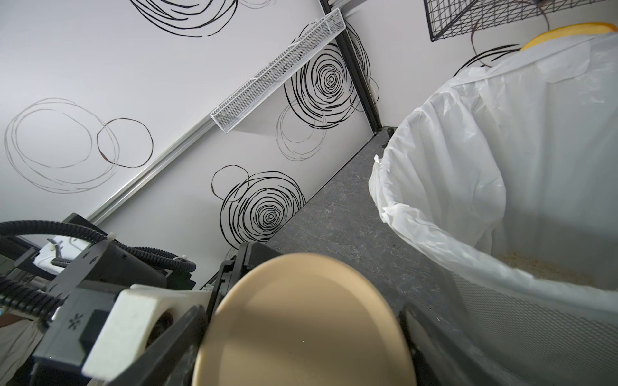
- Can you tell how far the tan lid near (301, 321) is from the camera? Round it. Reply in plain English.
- Around 0.08m.
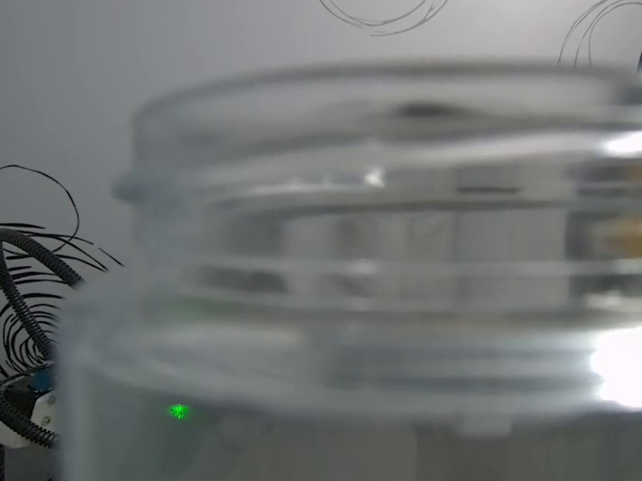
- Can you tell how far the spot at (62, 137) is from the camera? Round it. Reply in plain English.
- Around 0.73m.
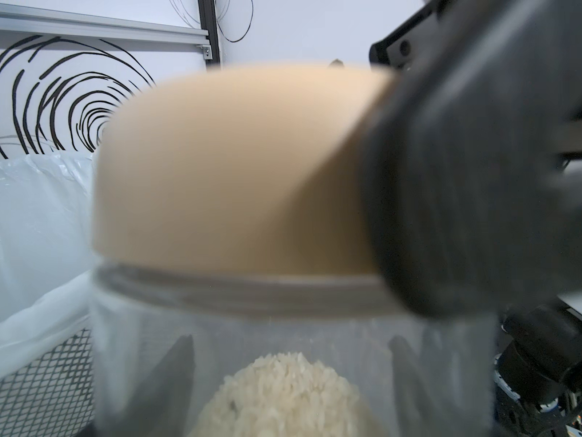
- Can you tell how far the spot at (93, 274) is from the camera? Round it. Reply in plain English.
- Around 0.09m.
